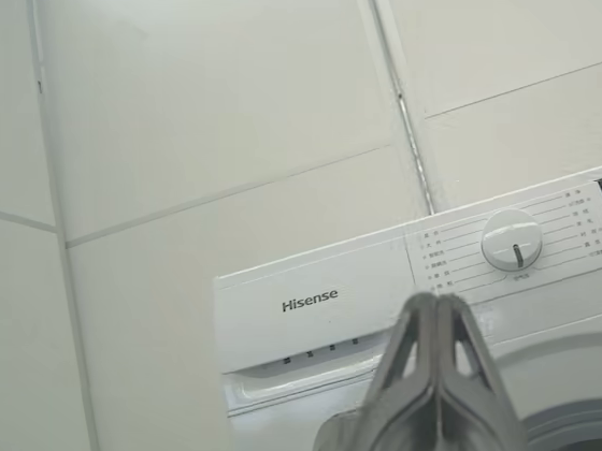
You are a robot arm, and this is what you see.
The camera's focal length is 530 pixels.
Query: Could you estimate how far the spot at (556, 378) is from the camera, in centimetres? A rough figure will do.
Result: 41
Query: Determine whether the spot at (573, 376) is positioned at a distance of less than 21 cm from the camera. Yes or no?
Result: No.
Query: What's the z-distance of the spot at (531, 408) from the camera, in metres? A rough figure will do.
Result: 0.41
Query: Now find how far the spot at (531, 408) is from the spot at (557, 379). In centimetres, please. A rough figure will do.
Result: 3
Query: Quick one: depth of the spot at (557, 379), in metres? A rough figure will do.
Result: 0.41
